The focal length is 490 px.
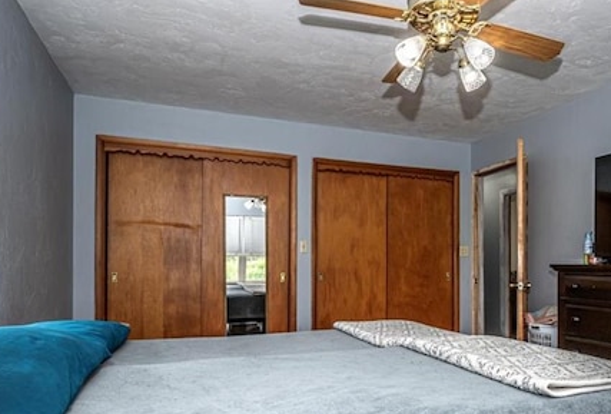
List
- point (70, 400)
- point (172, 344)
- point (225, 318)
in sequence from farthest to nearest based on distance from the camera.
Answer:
1. point (225, 318)
2. point (172, 344)
3. point (70, 400)

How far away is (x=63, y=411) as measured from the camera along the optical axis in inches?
44.8

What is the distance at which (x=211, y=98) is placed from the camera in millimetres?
3966

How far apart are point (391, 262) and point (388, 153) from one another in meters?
1.07

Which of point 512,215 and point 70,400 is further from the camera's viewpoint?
point 512,215

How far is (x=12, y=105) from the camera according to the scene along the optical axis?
2462 millimetres

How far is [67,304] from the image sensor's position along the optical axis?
11.9 ft

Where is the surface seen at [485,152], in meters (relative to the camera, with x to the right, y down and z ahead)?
(1.82, -0.55, 4.86)

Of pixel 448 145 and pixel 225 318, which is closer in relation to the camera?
pixel 225 318

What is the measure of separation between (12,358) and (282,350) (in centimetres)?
109

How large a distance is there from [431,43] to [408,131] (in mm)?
2765

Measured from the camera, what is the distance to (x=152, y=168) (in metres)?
4.22

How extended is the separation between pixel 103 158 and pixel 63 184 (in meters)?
0.56

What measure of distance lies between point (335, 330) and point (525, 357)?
1172 mm

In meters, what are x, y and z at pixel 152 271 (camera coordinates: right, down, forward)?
(-1.25, 0.54, 4.14)

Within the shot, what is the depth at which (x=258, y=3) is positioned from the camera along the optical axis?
2527mm

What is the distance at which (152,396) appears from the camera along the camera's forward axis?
134cm

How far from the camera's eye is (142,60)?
330 cm

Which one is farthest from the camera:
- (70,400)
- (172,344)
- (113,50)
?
(113,50)

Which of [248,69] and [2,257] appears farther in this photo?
[248,69]

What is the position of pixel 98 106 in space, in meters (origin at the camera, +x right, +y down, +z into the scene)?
(-1.61, -0.77, 4.05)

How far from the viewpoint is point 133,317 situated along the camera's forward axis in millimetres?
4063

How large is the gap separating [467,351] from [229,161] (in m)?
3.14
